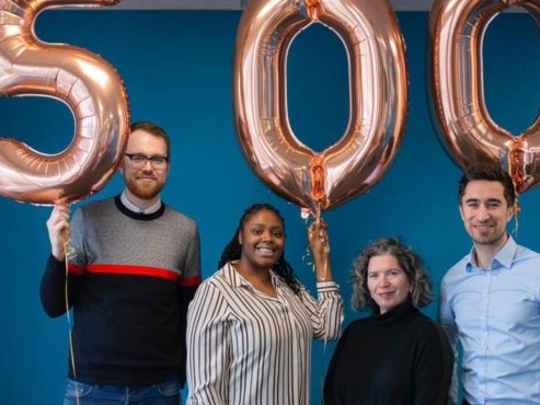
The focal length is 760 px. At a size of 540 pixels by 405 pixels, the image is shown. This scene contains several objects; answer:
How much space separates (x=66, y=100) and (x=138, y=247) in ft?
1.48

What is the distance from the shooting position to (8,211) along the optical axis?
9.28 ft

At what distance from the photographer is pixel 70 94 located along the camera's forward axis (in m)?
2.05

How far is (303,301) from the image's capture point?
7.09 ft

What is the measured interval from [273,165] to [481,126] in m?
0.60

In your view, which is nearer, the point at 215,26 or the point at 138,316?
the point at 138,316

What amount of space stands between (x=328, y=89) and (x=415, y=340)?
124cm

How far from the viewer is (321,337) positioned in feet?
6.96

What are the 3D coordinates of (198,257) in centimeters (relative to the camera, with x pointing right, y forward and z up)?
(-21, 226, -16)

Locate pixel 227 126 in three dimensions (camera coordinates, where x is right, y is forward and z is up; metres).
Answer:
(-0.16, 2.84, 0.28)

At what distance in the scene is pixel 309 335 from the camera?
6.74 feet

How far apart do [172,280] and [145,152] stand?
0.37 meters

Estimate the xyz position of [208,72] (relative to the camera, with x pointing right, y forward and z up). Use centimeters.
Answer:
(-23, 283, 48)

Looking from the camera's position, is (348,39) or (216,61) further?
(216,61)

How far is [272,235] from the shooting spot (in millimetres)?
2052

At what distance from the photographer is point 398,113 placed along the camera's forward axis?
211cm

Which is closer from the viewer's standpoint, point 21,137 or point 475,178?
point 475,178

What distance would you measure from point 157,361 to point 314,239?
0.56 m

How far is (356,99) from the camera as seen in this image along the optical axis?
213 centimetres

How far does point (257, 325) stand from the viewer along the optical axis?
1939 mm

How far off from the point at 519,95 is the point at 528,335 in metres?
1.23
